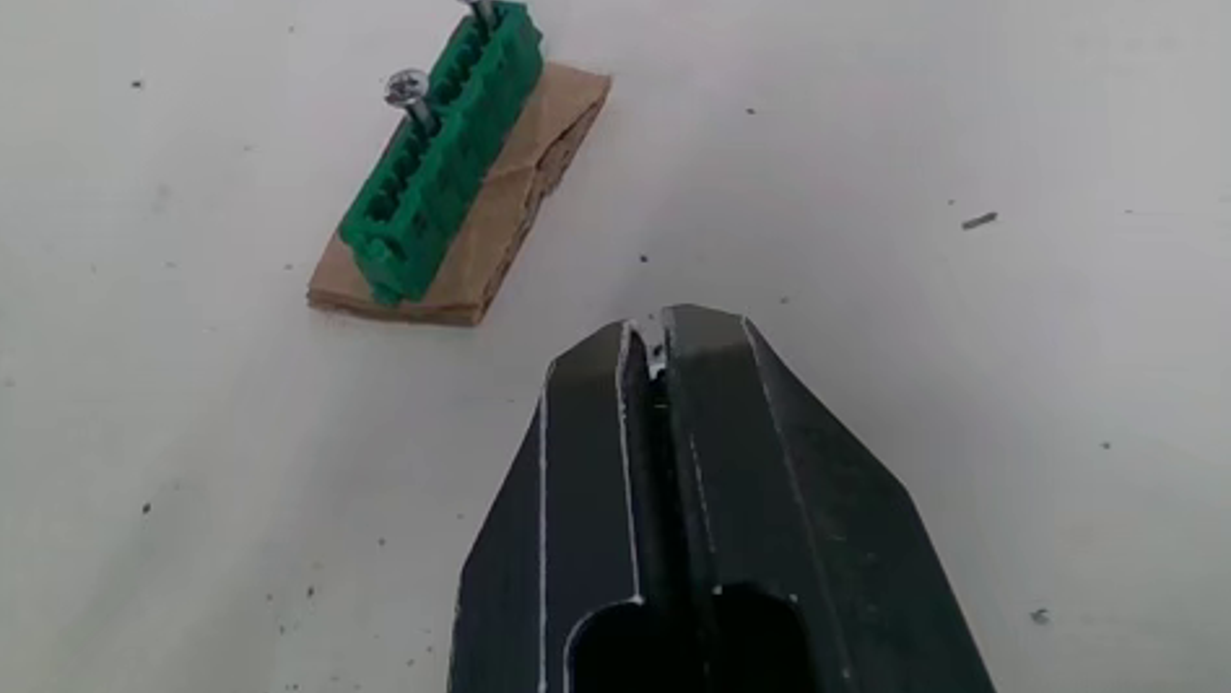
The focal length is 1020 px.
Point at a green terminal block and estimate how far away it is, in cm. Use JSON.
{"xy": [414, 201], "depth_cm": 13.2}
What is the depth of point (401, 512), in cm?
12.1
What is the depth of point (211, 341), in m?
0.137
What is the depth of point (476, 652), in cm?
6.6
